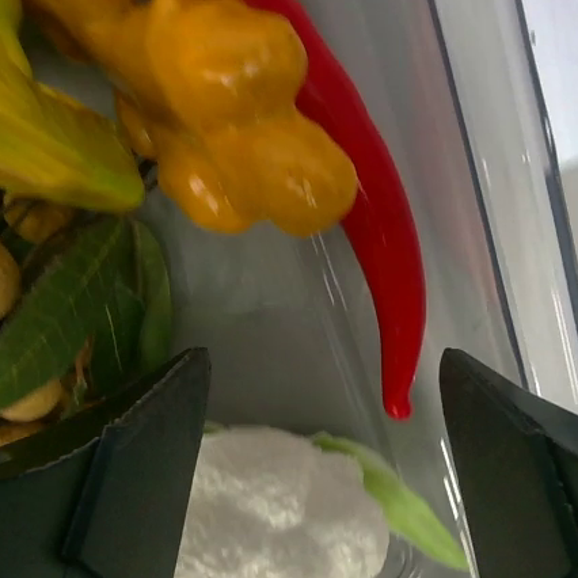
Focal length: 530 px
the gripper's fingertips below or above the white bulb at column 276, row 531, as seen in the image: Above.
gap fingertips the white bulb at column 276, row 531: 5.5 cm.
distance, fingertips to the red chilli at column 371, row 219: 4.9 cm.
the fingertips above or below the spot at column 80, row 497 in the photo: Above.
